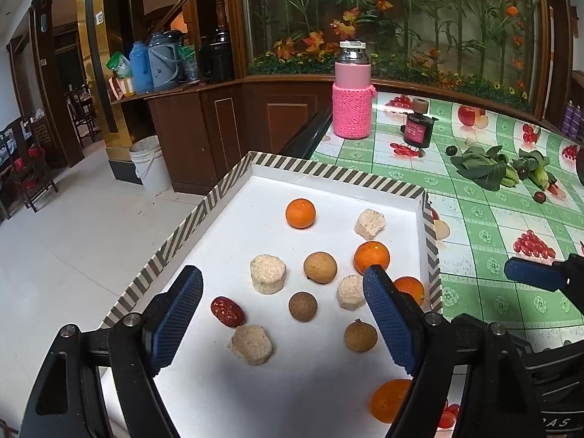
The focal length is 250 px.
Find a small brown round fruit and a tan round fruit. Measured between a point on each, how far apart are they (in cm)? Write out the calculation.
Small brown round fruit: pixel (302, 305), depth ≈ 17.0 cm
Tan round fruit: pixel (320, 267), depth ≈ 19.3 cm
Gap in the image plane ≈ 2.8 cm
Depth gap = 19.3 - 17.0 = 2.3 cm
Distance = √(gap in the image plane² + depth gap²) = √(2.8² + 2.3²) = 3.6 cm
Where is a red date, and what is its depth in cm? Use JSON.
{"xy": [230, 314], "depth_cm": 16.7}
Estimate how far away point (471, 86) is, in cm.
94.7
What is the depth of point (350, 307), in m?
0.178
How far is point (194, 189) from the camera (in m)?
1.657
